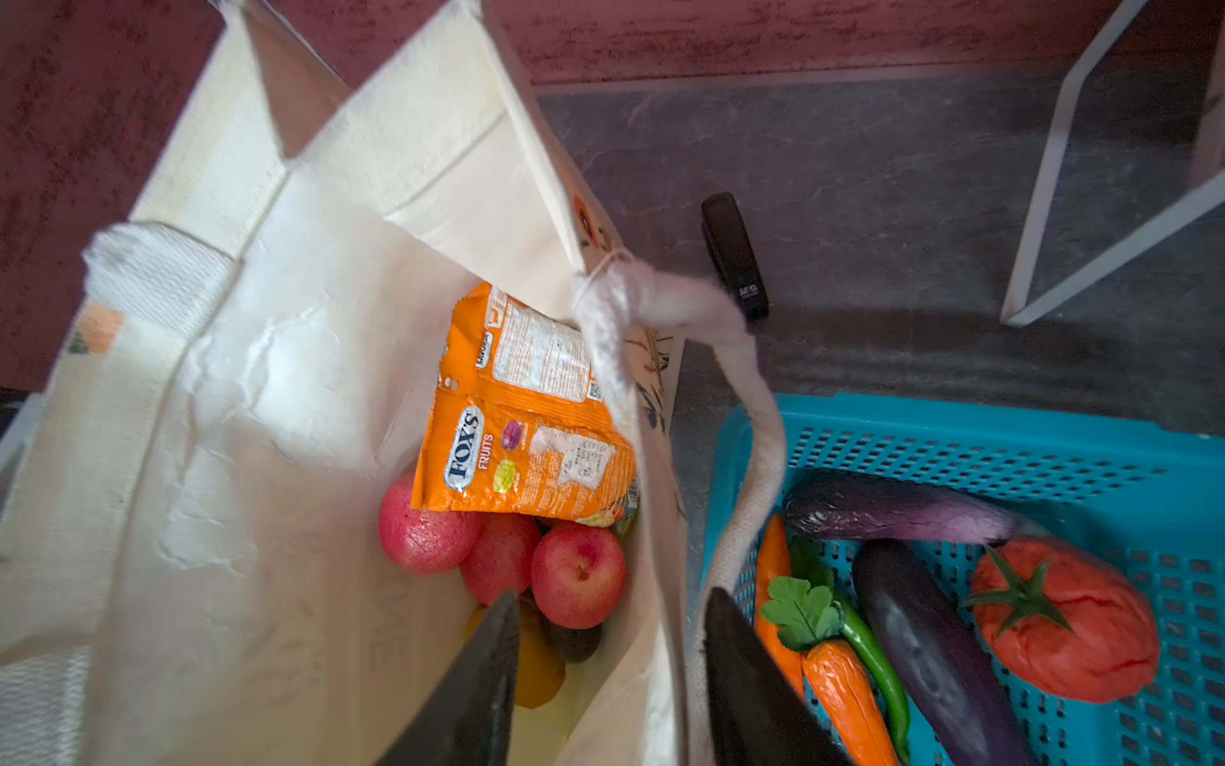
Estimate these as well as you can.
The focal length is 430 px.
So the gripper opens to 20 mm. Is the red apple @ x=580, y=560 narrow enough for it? No
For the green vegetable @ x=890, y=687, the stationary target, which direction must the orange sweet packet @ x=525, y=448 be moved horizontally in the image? right
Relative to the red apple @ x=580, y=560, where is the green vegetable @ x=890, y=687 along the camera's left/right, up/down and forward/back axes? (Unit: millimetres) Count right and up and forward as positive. 196, -79, 8
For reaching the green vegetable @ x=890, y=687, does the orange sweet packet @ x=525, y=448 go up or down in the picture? down
